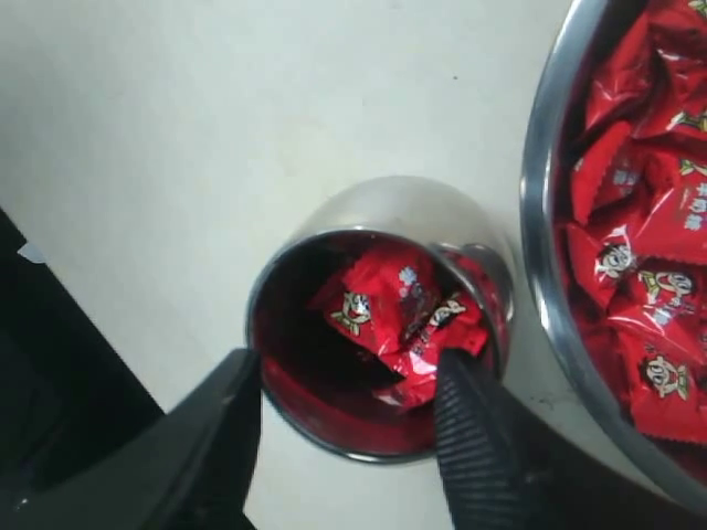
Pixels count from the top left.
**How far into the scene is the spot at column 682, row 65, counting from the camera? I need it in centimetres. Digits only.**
14.8

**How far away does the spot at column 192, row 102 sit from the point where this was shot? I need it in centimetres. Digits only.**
22.0

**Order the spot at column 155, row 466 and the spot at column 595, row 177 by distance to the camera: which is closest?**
spot at column 155, row 466

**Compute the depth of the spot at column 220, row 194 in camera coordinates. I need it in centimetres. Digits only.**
22.7

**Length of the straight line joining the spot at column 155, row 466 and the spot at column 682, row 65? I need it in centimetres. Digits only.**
15.8

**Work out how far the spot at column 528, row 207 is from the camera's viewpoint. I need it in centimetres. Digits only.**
15.8

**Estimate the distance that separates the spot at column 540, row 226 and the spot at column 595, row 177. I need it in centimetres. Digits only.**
2.0

